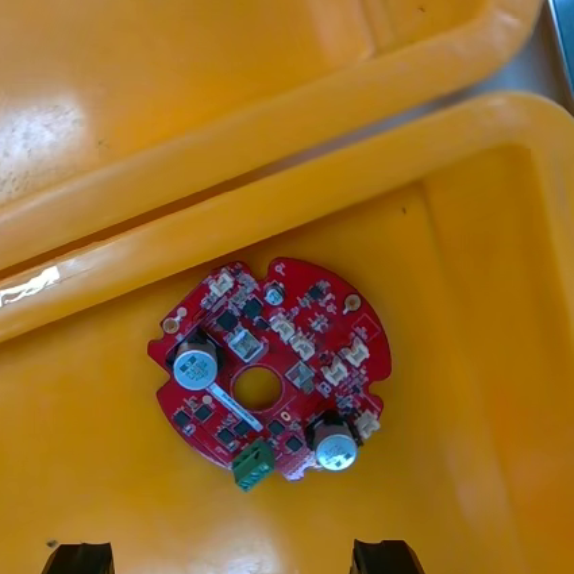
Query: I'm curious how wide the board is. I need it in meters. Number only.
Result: 0.092
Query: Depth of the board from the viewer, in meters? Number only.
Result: 0.207
